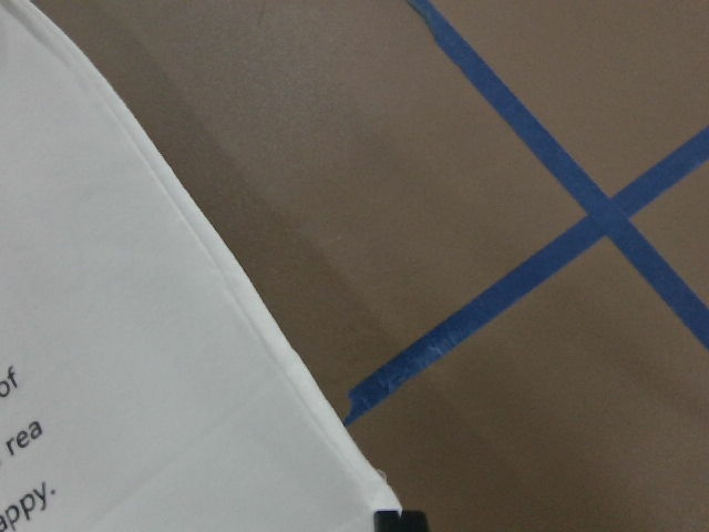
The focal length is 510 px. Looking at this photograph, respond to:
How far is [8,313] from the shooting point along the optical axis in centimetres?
19.6

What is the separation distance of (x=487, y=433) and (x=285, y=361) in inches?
3.04

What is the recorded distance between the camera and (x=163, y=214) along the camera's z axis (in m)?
0.19

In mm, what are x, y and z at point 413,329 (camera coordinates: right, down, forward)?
(22, 25, 195)

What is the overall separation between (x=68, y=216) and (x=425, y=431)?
16.0cm

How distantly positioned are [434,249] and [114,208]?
0.12 meters

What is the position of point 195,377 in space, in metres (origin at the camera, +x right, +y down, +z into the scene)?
(-0.056, 0.039, 0.179)

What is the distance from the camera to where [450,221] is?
0.20m

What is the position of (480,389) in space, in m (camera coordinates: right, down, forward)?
(0.046, 0.046, 0.188)

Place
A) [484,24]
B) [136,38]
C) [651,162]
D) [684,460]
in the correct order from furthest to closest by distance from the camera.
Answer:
1. [136,38]
2. [484,24]
3. [651,162]
4. [684,460]

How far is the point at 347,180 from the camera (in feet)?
0.69

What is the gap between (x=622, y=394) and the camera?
0.18 m

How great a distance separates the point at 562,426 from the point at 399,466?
60 mm

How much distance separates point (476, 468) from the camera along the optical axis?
0.18m

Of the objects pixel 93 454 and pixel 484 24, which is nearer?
pixel 93 454

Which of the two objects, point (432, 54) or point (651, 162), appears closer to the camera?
point (651, 162)

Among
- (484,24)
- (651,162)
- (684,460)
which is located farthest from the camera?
(484,24)

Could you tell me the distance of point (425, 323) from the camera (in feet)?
0.64

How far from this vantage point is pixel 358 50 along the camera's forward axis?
22.3cm

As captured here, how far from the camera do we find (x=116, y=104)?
0.682 ft

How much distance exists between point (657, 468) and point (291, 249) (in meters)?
0.15

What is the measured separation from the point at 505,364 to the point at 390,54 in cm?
13.7
